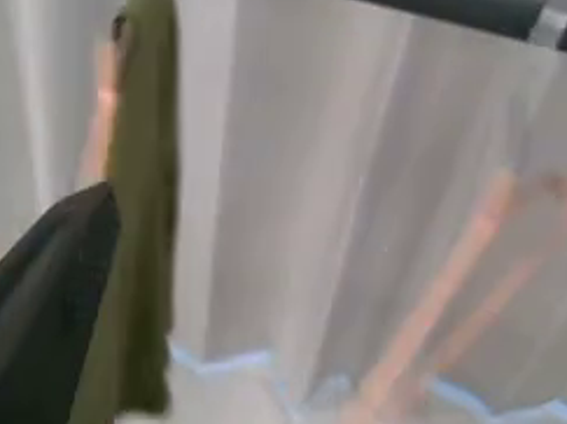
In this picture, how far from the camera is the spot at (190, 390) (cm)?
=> about 133.9 centimeters
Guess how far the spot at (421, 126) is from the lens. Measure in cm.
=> about 96.5 centimeters
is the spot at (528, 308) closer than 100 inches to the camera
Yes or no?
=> yes
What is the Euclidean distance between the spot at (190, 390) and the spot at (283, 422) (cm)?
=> about 17.2 centimeters
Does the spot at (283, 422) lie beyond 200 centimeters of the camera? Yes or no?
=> no
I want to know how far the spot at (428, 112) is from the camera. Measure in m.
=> about 0.948 meters
